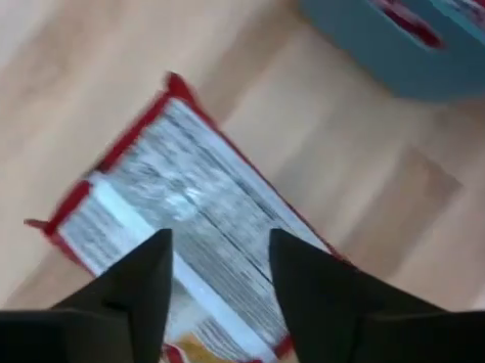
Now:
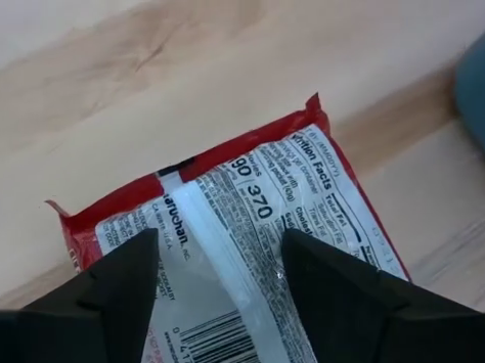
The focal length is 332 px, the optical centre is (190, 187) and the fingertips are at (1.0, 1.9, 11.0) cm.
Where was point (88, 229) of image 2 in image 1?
[55, 232]
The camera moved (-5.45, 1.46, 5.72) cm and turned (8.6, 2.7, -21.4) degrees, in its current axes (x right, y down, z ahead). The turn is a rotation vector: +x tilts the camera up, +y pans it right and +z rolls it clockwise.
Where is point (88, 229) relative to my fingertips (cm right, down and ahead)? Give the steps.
Same point in image 1: (55, 232)
Lens distortion: small
With the camera's turn undone = (55, 232) rotated by (-8.6, -2.7, 21.4) degrees = (17, 226)
Shift in x = 17 - 88 = -71 px
Pixels from centre = 17 - 190 = -173 px
Depth = (focal length * move right - pixels from centre * move ahead) / shift = (332 * (-5.45) - (-173) * 5.72) / (-71) = (-1809.4 - (-989.56)) / (-71) = -819.84 / (-71) = 11.5 cm
Right of the camera = (x - centre x) * depth / focal length = (88 - 190) * 11.5 / 332 = -3.5 cm
Down from the camera = (y - centre y) * depth / focal length = (229 - 187) * 11.5 / 332 = 1.5 cm
From the fingertips = (right, down, depth) - fingertips = (-3.5, 1.5, 11.5) - (1.0, 1.9, 11.0) = (-4.5, -0.4, 0.5) cm
Is that point where the fingertips would close? maybe
